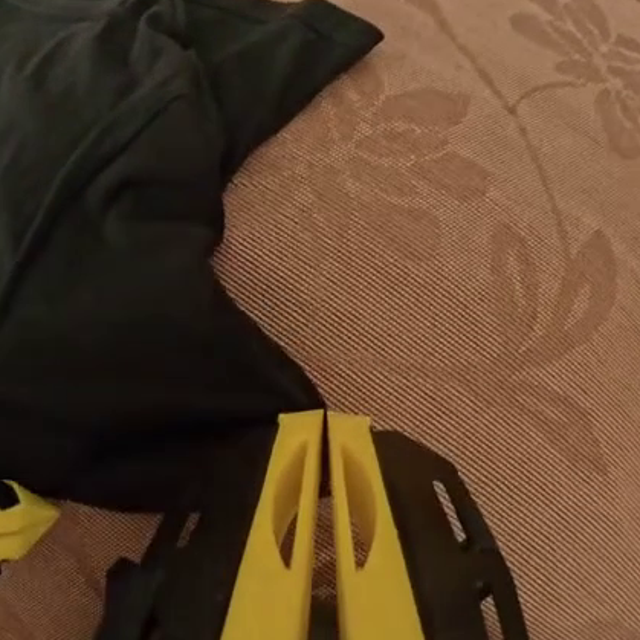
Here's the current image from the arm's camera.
The distance between the camera and the spot at (484, 129) comes out to ten inches.
The spot at (229, 191) lies at a distance from the spot at (414, 106) of about five inches.
The photo places the spot at (344, 364) at a depth of eight inches.
In this image, the depth of the spot at (575, 573) is roughly seven inches.
The actual distance between the spot at (575, 573) and the spot at (344, 364) is close to seven inches.
From the lens, the spot at (12, 599) is about seven inches away.
Comparing the spot at (229, 191) and the spot at (526, 486), the smaller distance from the camera belongs to the spot at (526, 486).
